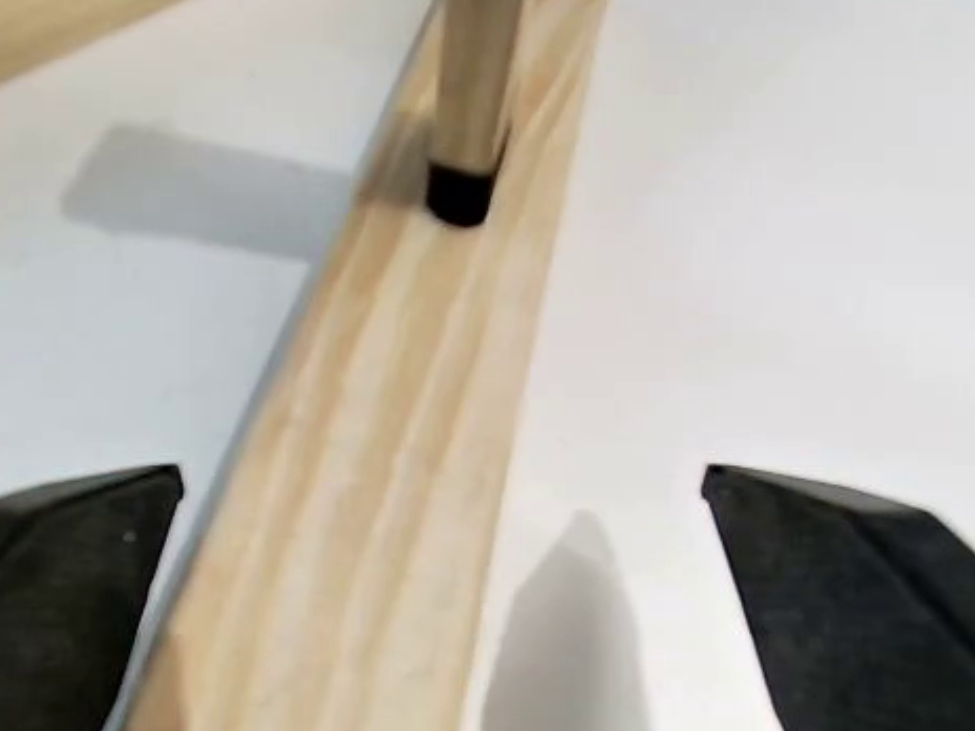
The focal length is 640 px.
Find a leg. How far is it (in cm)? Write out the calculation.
Location: (476, 114)
Opposite edges: (441, 68), (510, 78)
Span in pixels = sqrt((510 - 441)^2 + (78 - 68)^2) = 70 px
True span: about 1.2 cm
Distance = focal length * true span / span in pixels = 640 * 1.2 / 70 = 11.0 cm
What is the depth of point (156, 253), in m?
0.134
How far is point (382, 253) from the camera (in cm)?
11.9
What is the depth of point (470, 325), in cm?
11.5
